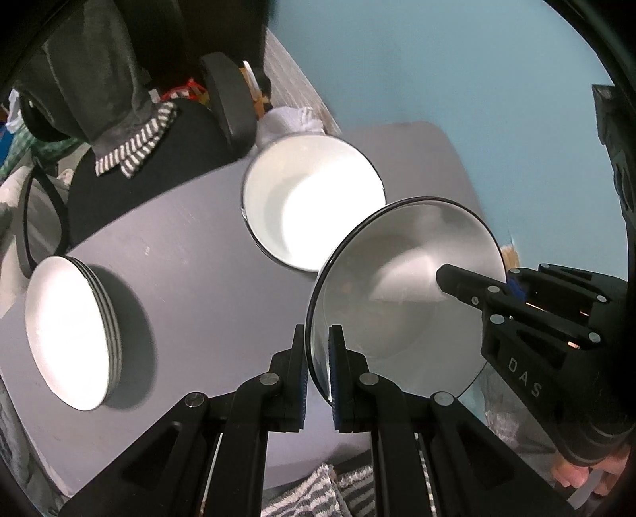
- What depth does the camera see the grey table at (x=191, y=286) at? No need to be exact.
- 9 inches
- How far into the scene is the black chair at (x=192, y=139), counting from the camera? No need to be exact.
- 17 inches
- Is the spot at pixel (x=170, y=170) at a shallower depth than the spot at pixel (x=413, y=361)? Yes or no?
- no
- What depth does the camera see the spot at pixel (x=191, y=254) at? No need to be exact.
- 9 inches
- How far apart are the black chair at (x=192, y=139) and the grey table at (x=191, y=286) in real space, point to point? No need to be exact.
- 16 inches
- Can you tell me whether the spot at pixel (x=371, y=175) or the spot at pixel (x=402, y=95) is closer to the camera?
- the spot at pixel (x=371, y=175)
